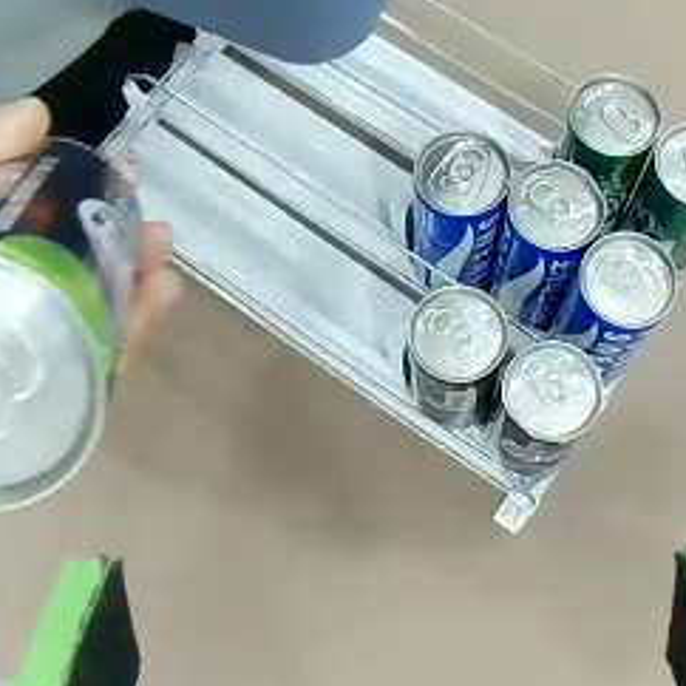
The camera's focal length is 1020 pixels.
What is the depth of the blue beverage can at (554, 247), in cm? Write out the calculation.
True size ≈ 4.1 cm
Endpoints: (509, 224), (580, 260)
Apparent size = √((580 − 509)² + (260 − 224)²) = 80 px
Depth = focal length × true size ÷ apparent size = 1020 × 4.1 ÷ 80 = 52.3 cm
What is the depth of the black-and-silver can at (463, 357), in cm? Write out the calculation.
True size ≈ 4.9 cm
Endpoints: (406, 357), (503, 357)
Apparent size = 503 − 406 = 97 px
Depth = focal length × true size ÷ apparent size = 1020 × 4.9 ÷ 97 = 51.5 cm
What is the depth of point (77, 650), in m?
0.12
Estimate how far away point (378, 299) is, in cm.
64.9
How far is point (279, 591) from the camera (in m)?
0.59
